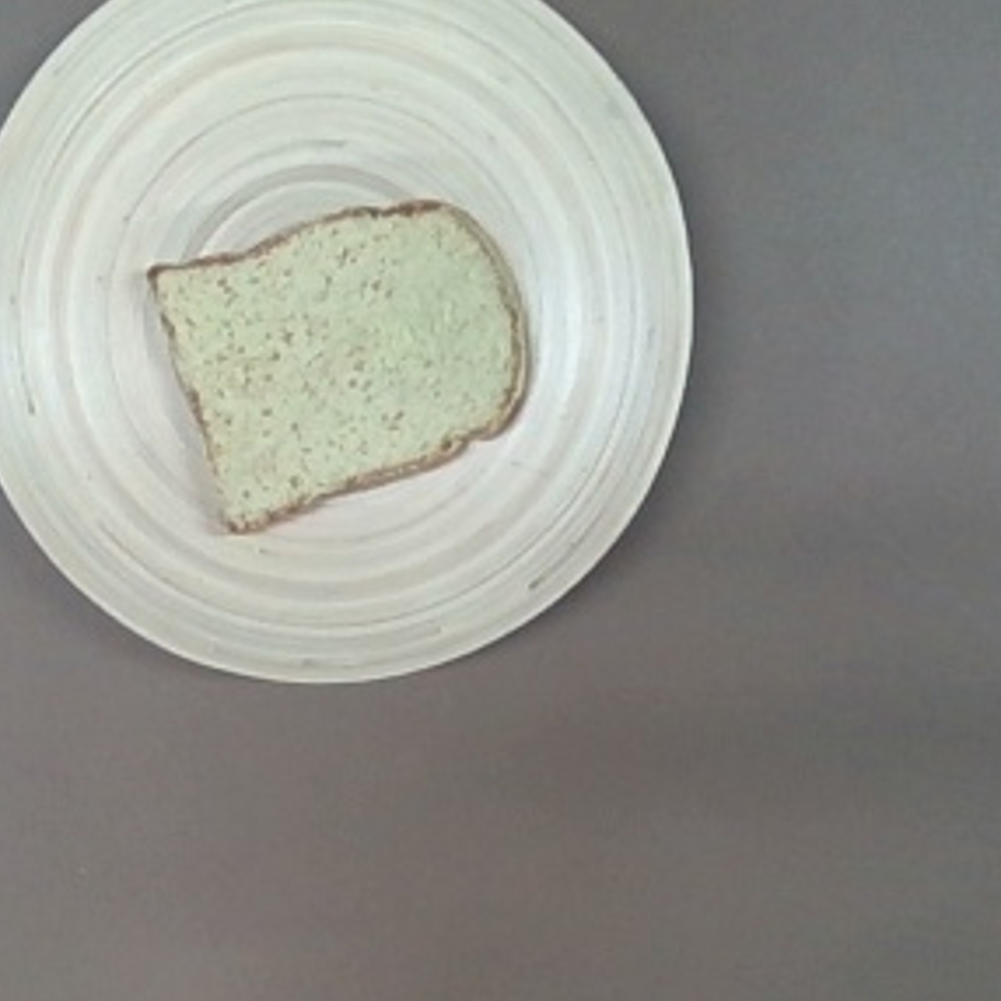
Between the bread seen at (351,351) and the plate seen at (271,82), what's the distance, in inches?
4.5 in.
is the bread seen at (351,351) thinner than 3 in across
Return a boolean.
False
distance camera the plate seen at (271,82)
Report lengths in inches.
22.0 in.
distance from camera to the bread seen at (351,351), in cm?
57.5 cm.
